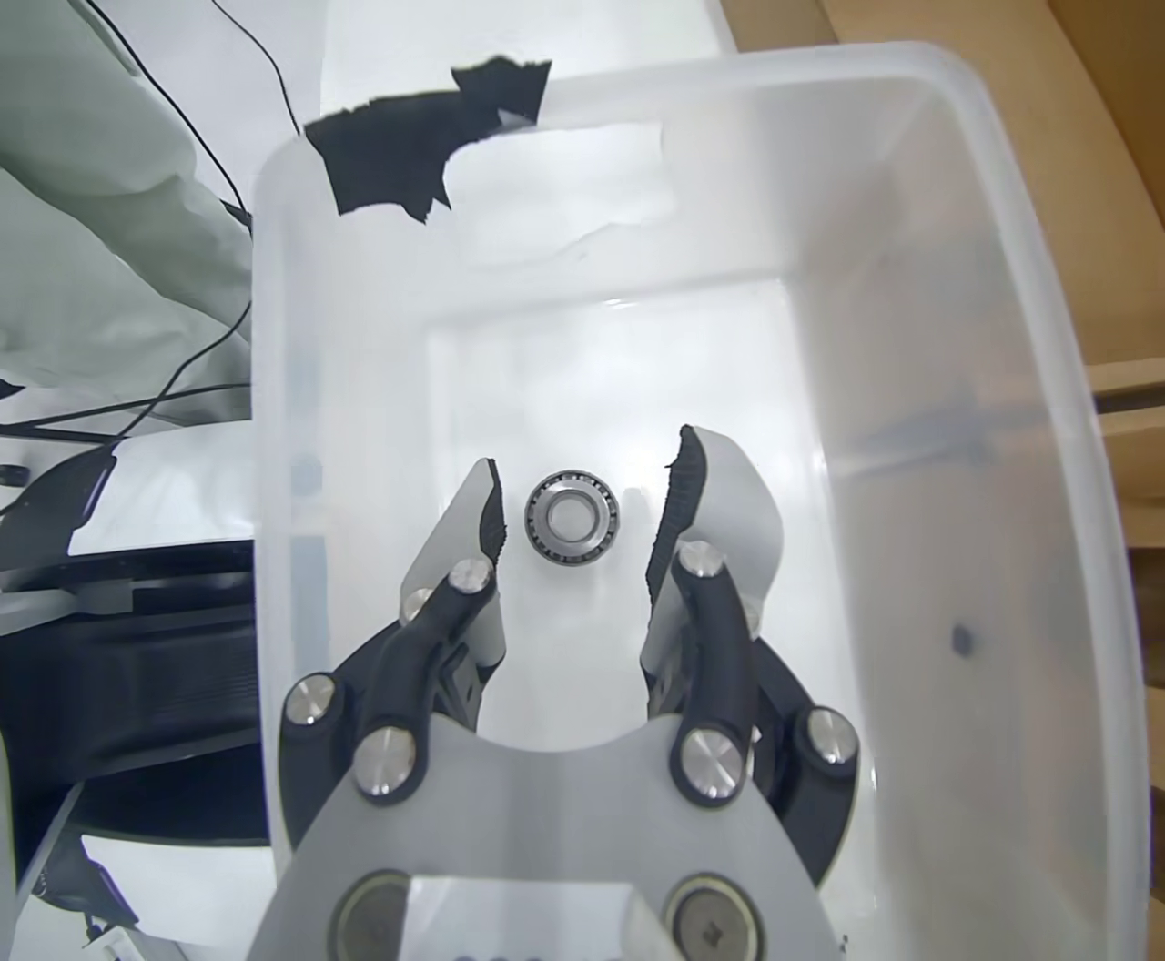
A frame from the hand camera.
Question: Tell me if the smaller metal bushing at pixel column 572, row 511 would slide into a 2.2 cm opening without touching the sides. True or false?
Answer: false

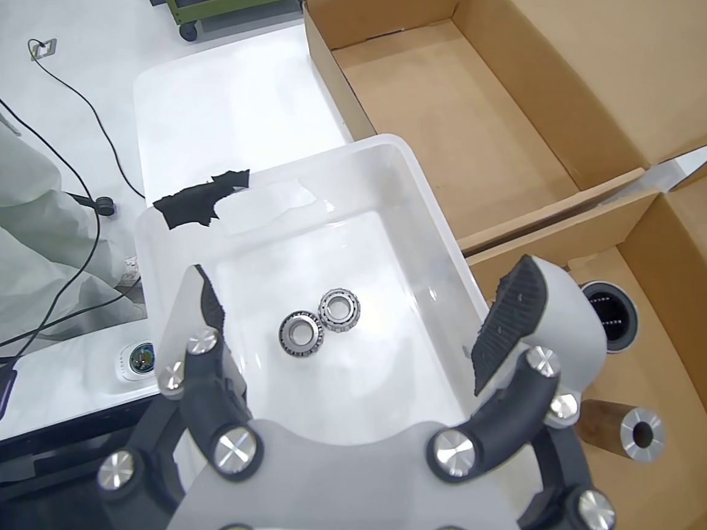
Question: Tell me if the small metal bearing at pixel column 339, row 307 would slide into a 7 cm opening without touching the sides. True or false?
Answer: true

